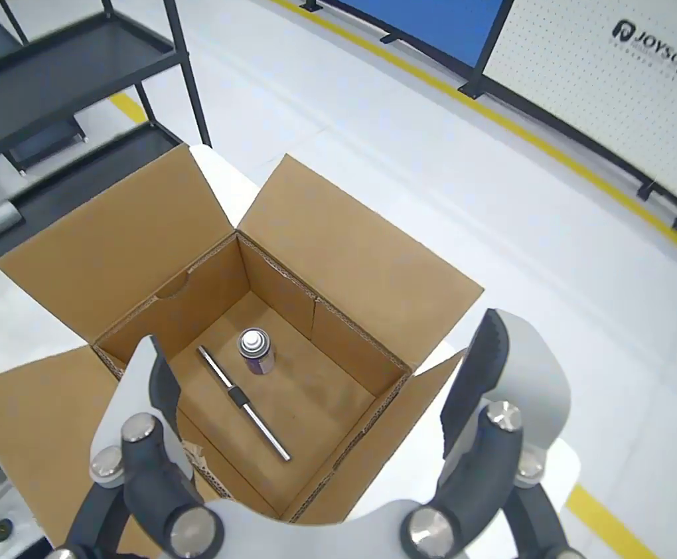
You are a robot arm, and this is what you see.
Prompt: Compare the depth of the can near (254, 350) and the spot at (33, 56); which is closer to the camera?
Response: the can near (254, 350)

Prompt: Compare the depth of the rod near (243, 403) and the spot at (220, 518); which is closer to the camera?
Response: the spot at (220, 518)

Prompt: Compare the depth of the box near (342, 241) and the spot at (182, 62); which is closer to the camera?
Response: the box near (342, 241)

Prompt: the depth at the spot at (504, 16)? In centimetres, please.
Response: 179.7 centimetres

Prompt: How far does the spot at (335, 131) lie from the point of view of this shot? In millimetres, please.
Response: 1845 millimetres

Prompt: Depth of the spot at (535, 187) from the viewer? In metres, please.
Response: 1.765 metres

